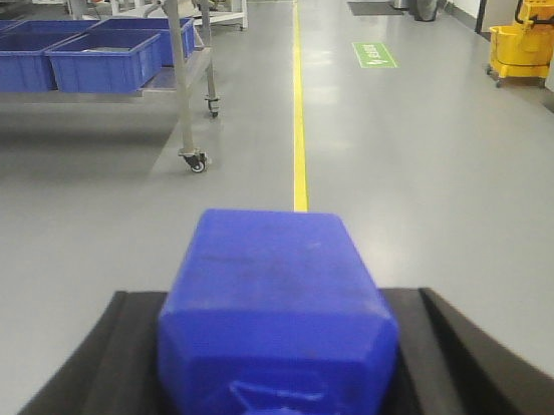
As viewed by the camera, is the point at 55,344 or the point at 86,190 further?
the point at 86,190

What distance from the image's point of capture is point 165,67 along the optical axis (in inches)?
93.09

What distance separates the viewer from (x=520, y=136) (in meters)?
2.54

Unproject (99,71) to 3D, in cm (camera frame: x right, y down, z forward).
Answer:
(-70.8, -54.6, 197.2)

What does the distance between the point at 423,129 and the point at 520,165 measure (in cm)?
53.8

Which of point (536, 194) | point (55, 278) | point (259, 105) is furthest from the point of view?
point (259, 105)

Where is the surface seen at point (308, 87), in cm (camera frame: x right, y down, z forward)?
(20.9, -79.1, 323.8)

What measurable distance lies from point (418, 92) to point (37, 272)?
241.8cm

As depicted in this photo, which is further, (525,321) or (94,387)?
(525,321)

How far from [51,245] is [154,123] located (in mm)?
1126

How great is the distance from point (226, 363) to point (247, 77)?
349.7 cm

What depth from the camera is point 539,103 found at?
2.92 meters

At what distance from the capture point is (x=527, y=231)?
6.068ft

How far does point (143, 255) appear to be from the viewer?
1752 millimetres

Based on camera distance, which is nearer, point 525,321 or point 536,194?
point 525,321

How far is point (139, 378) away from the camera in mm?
82

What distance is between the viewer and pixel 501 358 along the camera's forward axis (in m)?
0.09

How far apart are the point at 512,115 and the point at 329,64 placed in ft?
4.61

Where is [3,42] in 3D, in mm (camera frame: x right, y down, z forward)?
(-1250, -757, 2251)

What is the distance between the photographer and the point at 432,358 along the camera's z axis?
0.09 meters

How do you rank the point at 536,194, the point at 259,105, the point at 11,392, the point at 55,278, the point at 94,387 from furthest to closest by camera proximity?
1. the point at 259,105
2. the point at 536,194
3. the point at 55,278
4. the point at 11,392
5. the point at 94,387

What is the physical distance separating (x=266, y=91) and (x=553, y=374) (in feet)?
7.73

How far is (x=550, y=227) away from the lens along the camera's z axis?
1.87m
